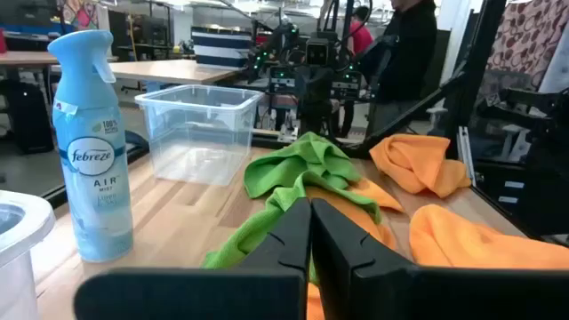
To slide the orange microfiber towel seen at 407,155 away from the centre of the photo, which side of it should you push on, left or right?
Left.
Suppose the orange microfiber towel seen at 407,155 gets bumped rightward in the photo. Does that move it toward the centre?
No.
